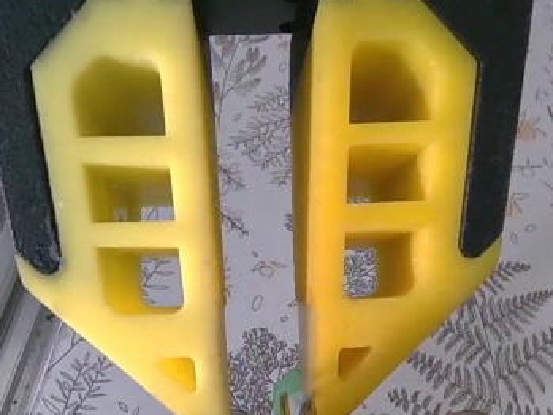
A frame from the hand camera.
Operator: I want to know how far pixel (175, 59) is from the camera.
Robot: 7.7 cm
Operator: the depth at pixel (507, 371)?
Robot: 26.7 cm
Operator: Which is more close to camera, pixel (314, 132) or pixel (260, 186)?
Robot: Pixel (314, 132)
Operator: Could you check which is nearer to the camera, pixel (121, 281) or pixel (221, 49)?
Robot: Pixel (121, 281)
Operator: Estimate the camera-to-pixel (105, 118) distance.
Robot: 8.5 cm
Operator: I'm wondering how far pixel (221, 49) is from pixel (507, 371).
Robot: 22.7 cm
